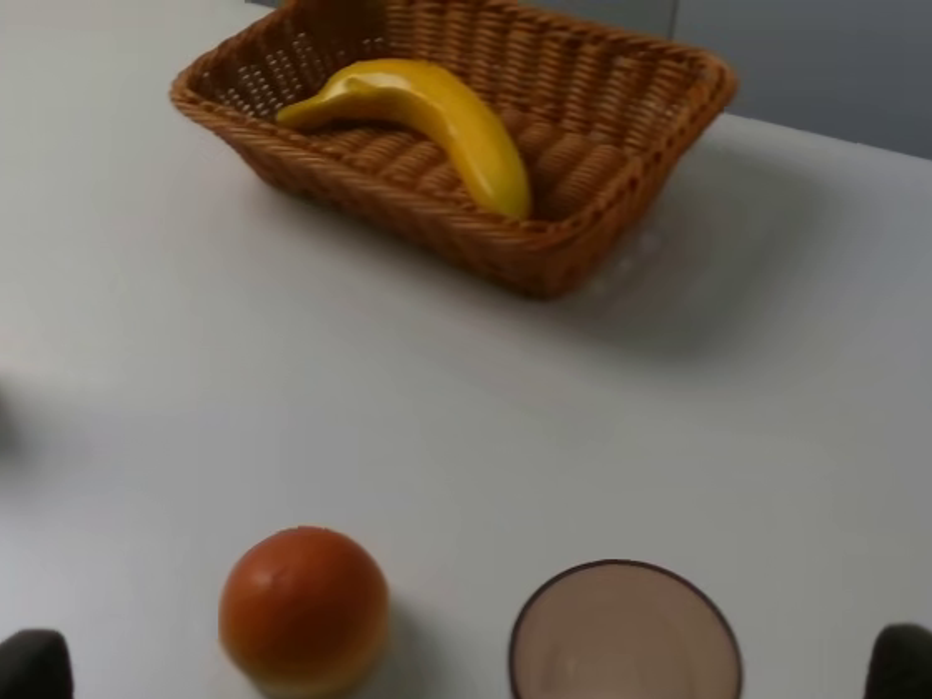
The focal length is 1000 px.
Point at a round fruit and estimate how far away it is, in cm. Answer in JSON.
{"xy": [307, 611], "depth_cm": 36.8}
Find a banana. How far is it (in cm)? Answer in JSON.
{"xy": [431, 117], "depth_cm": 60.1}
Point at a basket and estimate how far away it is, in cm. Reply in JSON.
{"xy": [631, 218], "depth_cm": 55.2}
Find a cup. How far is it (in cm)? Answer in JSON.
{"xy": [626, 683], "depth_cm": 35.7}
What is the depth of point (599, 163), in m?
0.607
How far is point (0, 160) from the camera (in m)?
0.667
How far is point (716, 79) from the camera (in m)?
0.561
